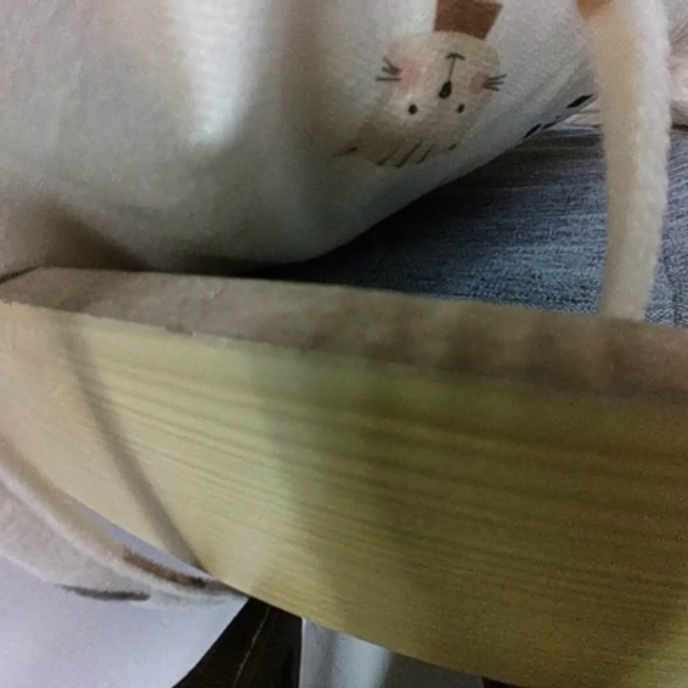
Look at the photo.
Input: Measure the sideways offset of the wooden rail at (x=447, y=488) from the jaws. Tell me briefly.
Output: Maybe 0.6 centimeters to the right.
